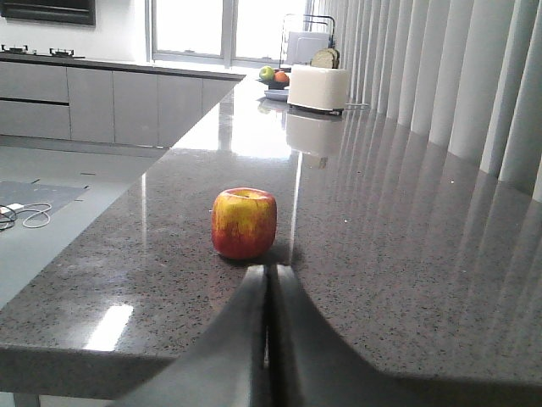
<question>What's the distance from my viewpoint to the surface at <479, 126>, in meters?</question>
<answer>0.986</answer>
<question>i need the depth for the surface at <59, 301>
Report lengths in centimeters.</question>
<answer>33.8</answer>
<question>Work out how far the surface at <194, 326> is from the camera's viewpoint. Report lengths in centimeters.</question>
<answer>32.1</answer>
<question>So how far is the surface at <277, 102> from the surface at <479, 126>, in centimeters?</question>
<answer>106.4</answer>
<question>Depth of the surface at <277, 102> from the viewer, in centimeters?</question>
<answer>191.2</answer>
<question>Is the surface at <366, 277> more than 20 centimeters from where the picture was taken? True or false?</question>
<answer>true</answer>
